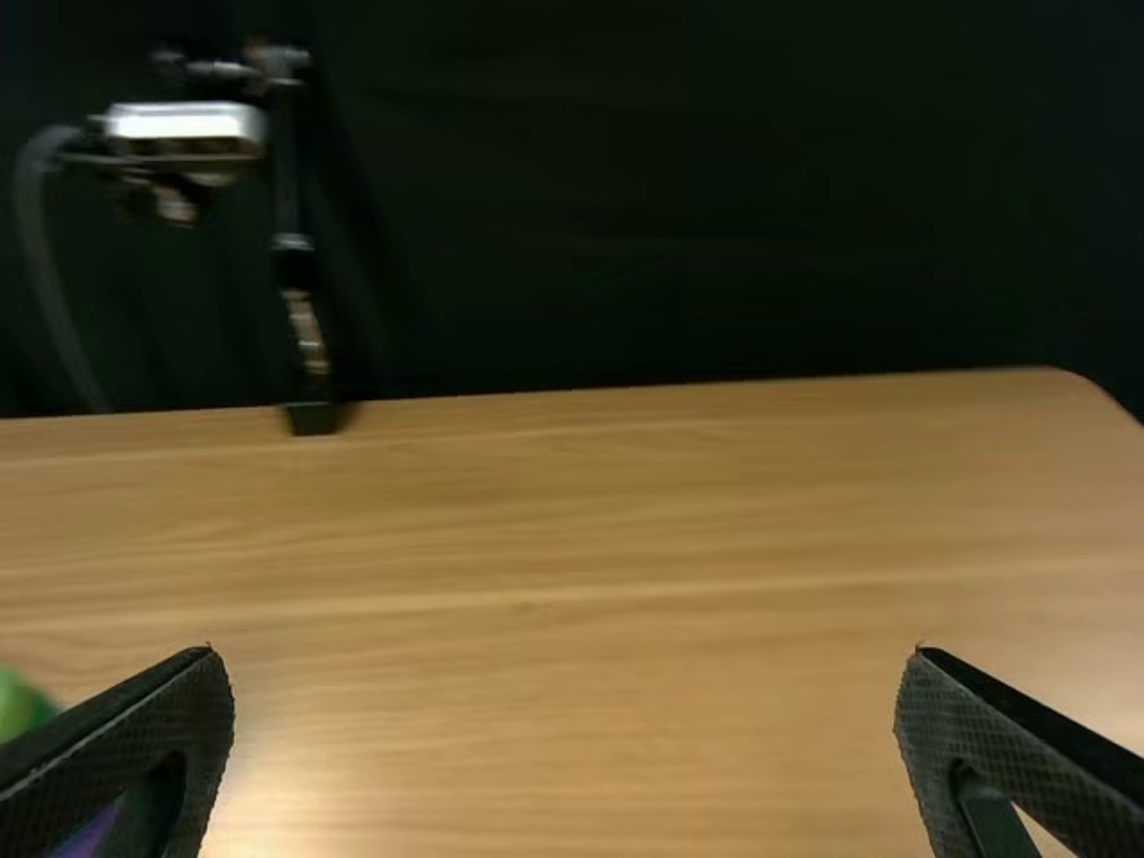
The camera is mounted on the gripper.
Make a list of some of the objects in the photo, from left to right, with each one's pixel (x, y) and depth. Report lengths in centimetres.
1. black metal camera mount: [165, 183], 45.2 cm
2. silver camera: [222, 131], 42.4 cm

